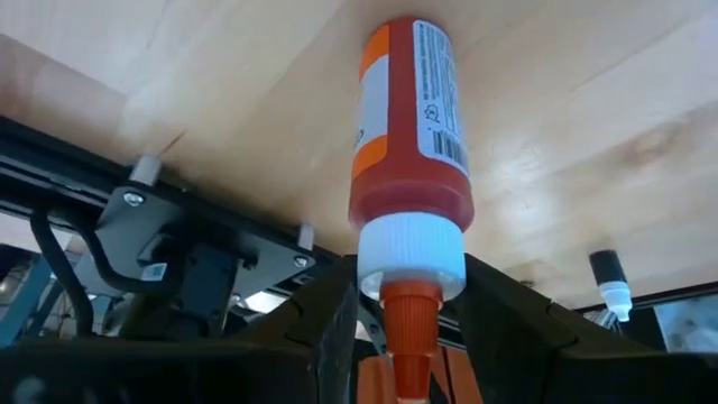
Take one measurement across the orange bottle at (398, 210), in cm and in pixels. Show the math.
Physical span ~ 3.3 cm
Edge pixels: (349, 210), (473, 210)
Span in pixels = 473 - 349 = 124 px
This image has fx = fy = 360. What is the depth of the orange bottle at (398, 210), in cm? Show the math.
Depth = focal length * physical span / span in pixels = 360 * 3.3 / 124 = 9.6 cm
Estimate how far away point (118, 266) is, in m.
0.246
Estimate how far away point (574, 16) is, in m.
0.127
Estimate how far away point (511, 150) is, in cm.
18.1
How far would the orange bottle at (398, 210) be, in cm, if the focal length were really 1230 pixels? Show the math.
Depth = focal length * physical span / span in pixels = 1230 * 3.3 / 124 = 32.7 cm
